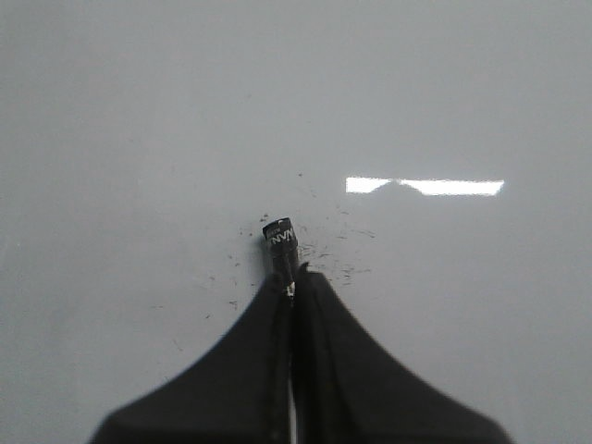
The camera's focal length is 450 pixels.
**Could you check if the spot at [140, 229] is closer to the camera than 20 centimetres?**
Nope

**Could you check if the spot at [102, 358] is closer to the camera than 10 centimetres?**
Nope

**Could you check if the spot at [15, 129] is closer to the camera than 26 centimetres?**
Nope

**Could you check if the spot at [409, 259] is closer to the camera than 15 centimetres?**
Nope

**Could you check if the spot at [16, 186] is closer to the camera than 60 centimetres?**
Yep

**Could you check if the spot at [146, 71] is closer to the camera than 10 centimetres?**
Nope

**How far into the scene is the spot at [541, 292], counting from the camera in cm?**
About 32.3 centimetres

